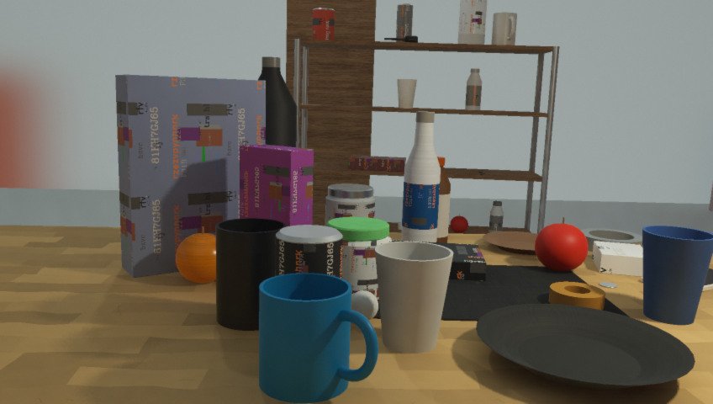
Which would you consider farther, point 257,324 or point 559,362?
point 257,324

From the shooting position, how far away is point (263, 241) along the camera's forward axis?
2.134 ft

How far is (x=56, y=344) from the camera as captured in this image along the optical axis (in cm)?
61.7

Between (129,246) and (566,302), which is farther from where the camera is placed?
(129,246)

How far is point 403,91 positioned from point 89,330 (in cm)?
149.2

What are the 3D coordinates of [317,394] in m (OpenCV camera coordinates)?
(-0.033, 0.161, 0.518)

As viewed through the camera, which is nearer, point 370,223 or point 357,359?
point 357,359

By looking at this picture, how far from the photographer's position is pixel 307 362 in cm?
51.1

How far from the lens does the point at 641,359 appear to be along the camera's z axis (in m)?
0.613

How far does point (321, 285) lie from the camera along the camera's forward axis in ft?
1.895

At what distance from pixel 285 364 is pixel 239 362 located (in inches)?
3.79

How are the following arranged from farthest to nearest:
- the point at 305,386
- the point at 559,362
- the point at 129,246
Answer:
the point at 129,246 → the point at 559,362 → the point at 305,386

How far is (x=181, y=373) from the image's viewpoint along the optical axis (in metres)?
0.564

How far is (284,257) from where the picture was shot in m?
0.586

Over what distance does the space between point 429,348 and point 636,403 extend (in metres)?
0.195

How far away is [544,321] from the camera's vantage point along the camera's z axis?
691 millimetres

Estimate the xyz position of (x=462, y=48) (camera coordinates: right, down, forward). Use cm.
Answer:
(33.6, -48.9, 196.5)

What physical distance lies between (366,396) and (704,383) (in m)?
0.321

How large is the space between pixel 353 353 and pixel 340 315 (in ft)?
0.392

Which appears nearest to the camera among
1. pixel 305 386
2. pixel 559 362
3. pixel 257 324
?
pixel 305 386

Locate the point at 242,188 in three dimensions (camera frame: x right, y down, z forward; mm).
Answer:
(-154, -19, 833)

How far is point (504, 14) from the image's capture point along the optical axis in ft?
6.491

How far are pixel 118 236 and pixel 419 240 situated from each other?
51.6 cm
